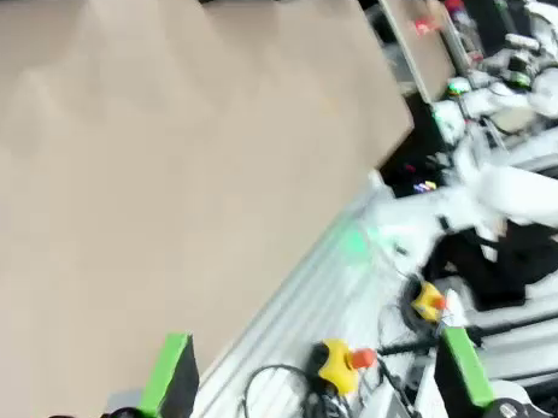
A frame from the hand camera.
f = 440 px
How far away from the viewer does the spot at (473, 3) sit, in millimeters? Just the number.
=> 4123
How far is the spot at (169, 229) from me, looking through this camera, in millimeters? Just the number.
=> 413
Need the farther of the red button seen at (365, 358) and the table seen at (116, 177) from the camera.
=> red button
